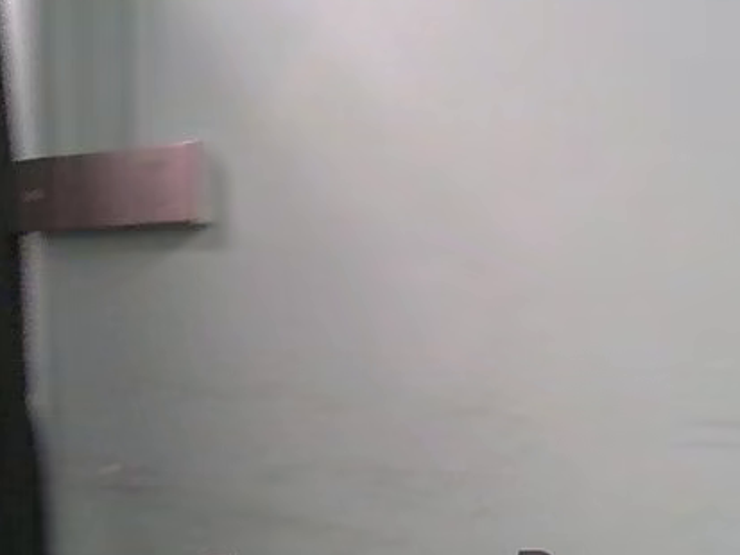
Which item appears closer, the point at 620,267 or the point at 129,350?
the point at 620,267

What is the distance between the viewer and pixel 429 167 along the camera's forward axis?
704 mm

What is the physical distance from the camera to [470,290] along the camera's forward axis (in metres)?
0.693

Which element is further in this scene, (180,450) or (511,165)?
(180,450)

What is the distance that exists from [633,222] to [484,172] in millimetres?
142

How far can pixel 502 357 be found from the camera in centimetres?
68.3

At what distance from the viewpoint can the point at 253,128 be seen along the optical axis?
763 millimetres

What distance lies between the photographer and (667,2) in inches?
25.23

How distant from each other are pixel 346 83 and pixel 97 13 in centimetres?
32.9

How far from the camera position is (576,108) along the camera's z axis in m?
0.663

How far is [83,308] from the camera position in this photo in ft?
2.743

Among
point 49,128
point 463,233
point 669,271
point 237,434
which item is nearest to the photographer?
point 669,271

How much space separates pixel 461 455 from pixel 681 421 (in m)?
0.201

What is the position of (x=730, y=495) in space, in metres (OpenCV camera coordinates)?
(0.314, 0.191, 0.622)

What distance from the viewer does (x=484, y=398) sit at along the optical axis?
2.258 feet

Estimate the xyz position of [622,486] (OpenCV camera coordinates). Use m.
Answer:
(0.231, 0.192, 0.649)

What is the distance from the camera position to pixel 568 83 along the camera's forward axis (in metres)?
0.665

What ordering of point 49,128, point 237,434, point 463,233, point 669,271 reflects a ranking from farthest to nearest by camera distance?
point 49,128, point 237,434, point 463,233, point 669,271

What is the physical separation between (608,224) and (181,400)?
1.608 feet

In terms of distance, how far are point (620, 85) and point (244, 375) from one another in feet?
1.545

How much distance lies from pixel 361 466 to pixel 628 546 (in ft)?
0.865

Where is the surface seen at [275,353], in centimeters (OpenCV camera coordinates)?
(-10.3, 8.3, 75.7)

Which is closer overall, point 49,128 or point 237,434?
point 237,434
